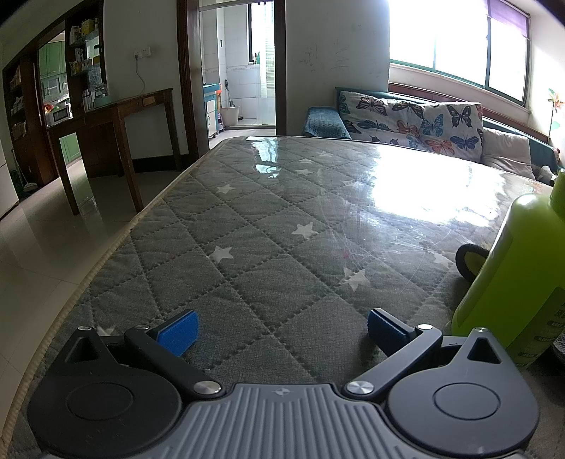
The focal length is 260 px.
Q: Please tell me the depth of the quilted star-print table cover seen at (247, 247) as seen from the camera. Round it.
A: 21 cm
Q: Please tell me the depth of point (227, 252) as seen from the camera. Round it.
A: 21 cm
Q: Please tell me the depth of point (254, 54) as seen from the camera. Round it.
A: 323 cm
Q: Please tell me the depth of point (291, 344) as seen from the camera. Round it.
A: 14 cm
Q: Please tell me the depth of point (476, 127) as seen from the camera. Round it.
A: 139 cm
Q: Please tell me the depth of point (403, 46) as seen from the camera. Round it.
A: 184 cm
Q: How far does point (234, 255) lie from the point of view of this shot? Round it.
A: 20 cm
